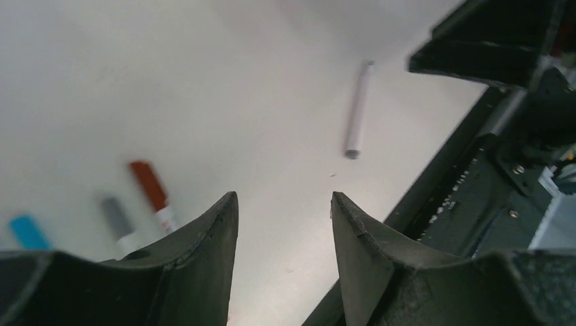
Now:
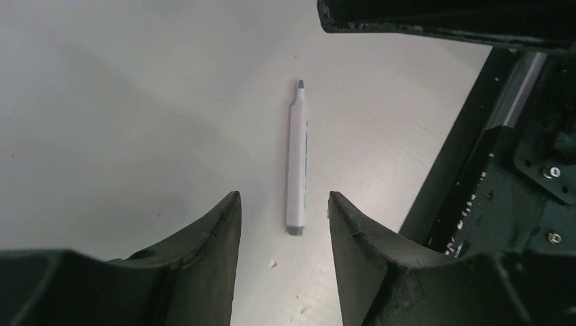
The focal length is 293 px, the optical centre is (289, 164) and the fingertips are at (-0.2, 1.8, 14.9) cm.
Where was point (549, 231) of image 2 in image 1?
[510, 208]
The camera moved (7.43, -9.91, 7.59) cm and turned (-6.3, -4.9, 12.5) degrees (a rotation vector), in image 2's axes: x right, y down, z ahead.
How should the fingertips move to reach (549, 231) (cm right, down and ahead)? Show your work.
Same point in image 1: (510, 208)
Lens distortion: small
With the camera's turn undone = (510, 208) rotated by (6.3, 4.9, -12.5) degrees = (553, 123)
Shift in y = 123 - 231 = -108 px
Pixels from centre = 123 - 164 = -41 px
Depth = (focal length * move down - pixels from centre * move ahead) / shift = (293 * (-9.91) - (-41) * 7.59) / (-108) = (-2903.63 - (-311.19)) / (-108) = -2592.44 / (-108) = 24.0 cm
Right of the camera ≈ 21.6 cm
Down from the camera ≈ 5.6 cm
Offset = (right, down, depth) - fingertips = (21.6, 5.6, 24.0) - (-0.2, 1.8, 14.9) = (21.8, 3.8, 9.1) cm
Between the fingers? no
